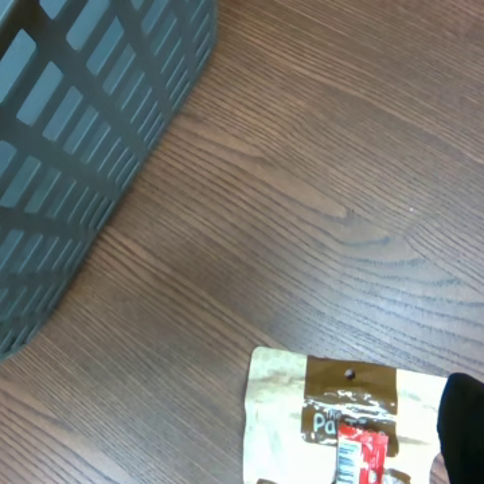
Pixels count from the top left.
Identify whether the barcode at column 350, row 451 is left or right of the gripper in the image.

right

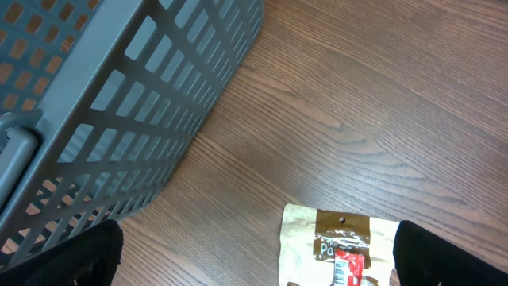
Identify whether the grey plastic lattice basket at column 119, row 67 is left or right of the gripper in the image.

left

